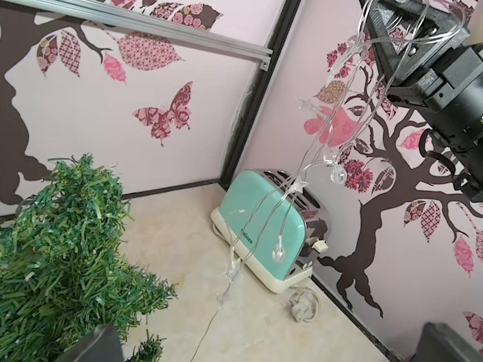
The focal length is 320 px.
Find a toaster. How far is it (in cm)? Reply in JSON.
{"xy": [258, 187], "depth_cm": 80.2}
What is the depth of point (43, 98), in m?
0.634
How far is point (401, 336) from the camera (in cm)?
82.3
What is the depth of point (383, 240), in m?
0.829
